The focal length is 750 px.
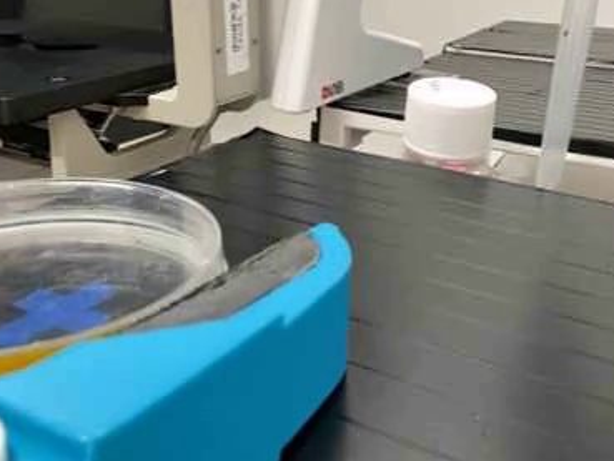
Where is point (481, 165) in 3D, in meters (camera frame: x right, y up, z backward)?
(0.072, 0.027, -0.303)

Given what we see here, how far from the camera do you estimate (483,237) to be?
0.759 ft

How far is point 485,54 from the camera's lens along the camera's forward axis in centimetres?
49.4

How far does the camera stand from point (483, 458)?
0.146 metres

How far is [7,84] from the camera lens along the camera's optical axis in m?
0.318

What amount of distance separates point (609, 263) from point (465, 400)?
0.266 ft

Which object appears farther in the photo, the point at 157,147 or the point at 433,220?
the point at 157,147

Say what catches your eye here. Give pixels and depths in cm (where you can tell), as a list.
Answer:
- white-capped bottle [451, 122]: 28.9 cm
- petri dish [24, 262]

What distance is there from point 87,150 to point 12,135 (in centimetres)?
5.8

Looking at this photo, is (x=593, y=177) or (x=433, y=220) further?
(x=593, y=177)

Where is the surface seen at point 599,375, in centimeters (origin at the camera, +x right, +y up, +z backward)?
(6.6, -3.3, -16.8)

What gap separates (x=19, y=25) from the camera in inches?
16.81

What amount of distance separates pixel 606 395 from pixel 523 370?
0.018m

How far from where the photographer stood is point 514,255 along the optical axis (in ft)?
0.724

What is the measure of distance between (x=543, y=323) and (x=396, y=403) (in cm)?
5.0

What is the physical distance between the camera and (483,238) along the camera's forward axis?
230 mm

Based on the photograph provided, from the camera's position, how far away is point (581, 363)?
6.77 inches
